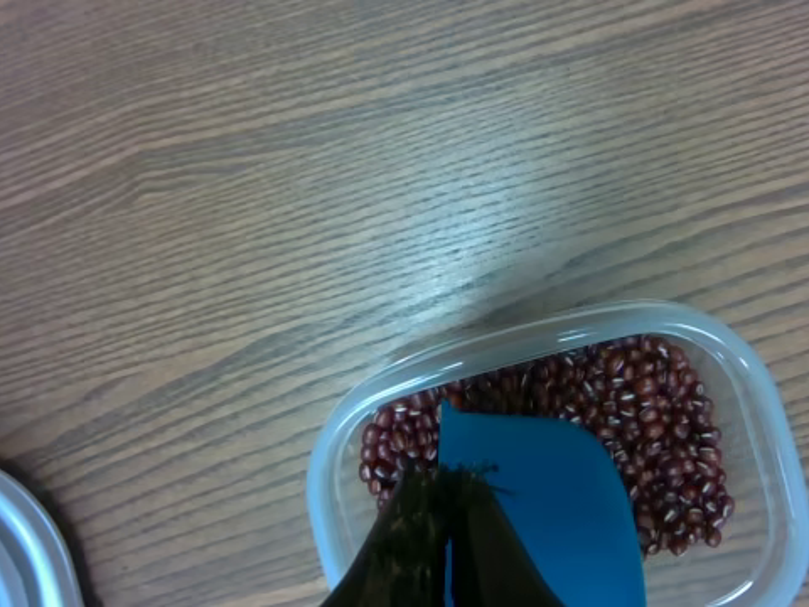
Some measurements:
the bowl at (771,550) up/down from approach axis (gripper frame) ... 8 cm down
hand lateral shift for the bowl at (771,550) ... 10 cm to the right
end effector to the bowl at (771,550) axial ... 6 cm
